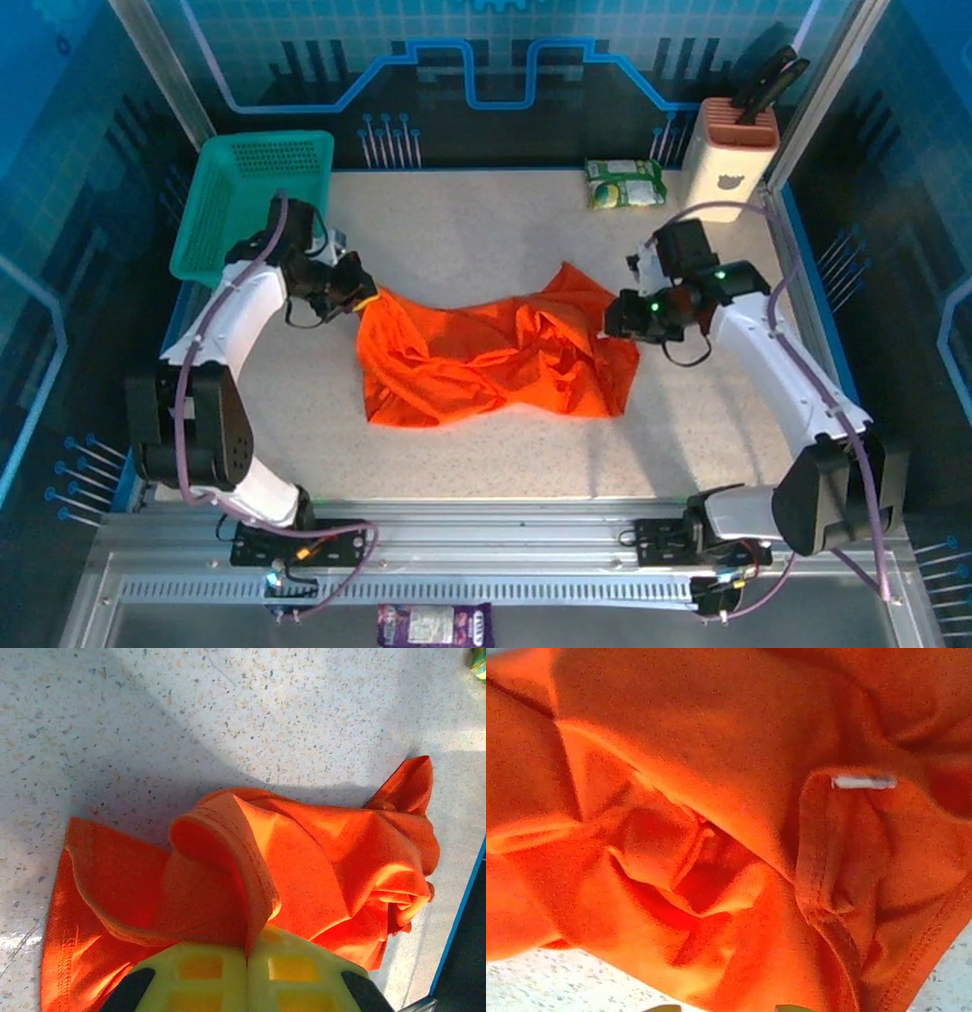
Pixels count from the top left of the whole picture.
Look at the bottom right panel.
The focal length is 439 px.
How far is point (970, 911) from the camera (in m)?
0.203
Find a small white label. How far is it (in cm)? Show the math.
Pixel: (863, 782)
Endpoints: (831, 782), (895, 782)
Size in the image = 895 - 831 = 64 px
Physical size ≈ 2.6 cm
Distance from the camera = focal length · physical size / size in the image = 439 · 2.6 / 64 = 17.8 cm
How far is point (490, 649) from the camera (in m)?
0.311
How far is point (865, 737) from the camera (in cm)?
20.0
